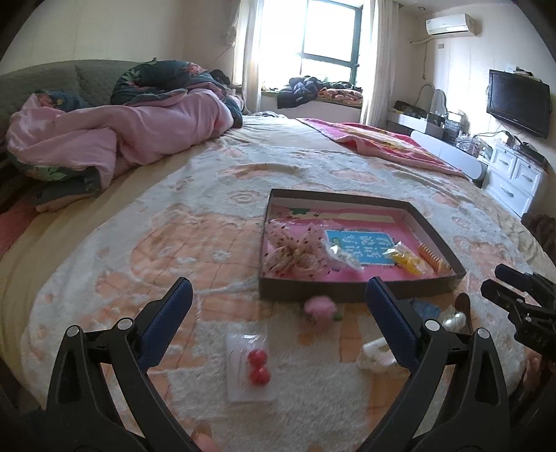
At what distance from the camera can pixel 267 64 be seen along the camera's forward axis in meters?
2.553

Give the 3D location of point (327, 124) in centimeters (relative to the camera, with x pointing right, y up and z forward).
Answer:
(36.9, 70.7, 142.2)

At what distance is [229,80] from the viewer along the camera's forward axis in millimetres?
2208

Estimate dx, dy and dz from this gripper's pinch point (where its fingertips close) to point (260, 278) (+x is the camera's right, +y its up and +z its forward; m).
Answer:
(-0.017, -0.023, 0.082)

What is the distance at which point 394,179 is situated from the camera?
62.0 cm

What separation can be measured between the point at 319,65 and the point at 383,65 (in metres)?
1.031

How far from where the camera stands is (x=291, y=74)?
8.765 ft

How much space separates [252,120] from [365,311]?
146.0 centimetres

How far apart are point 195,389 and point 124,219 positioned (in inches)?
13.05

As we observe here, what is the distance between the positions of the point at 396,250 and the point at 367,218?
0.388 ft

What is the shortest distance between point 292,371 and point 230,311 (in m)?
0.093

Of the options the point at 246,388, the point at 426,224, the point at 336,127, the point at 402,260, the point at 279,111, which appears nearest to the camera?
the point at 246,388

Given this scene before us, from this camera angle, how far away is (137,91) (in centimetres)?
73.0

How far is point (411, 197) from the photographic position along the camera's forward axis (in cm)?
51.9

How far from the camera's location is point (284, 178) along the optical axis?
53.7cm

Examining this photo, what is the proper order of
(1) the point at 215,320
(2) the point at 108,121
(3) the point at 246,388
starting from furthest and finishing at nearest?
(2) the point at 108,121 > (1) the point at 215,320 > (3) the point at 246,388

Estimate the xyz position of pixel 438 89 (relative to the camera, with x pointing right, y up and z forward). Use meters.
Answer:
(2.102, 1.719, 1.777)

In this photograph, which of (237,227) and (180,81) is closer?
(237,227)

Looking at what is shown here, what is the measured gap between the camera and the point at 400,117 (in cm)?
225.7

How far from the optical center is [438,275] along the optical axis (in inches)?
10.06

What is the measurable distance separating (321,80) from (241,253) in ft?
10.522

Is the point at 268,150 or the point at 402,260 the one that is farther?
the point at 268,150

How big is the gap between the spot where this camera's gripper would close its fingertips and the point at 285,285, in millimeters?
89

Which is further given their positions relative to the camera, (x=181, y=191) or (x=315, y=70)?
(x=315, y=70)

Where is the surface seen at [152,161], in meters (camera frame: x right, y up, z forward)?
(-0.398, 0.191, 0.582)

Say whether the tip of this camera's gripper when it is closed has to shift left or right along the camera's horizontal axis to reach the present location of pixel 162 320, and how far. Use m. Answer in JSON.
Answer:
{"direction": "left", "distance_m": 0.047}

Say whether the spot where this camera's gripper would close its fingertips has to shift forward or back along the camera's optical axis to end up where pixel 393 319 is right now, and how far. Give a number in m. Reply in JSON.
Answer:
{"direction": "back", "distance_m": 0.056}
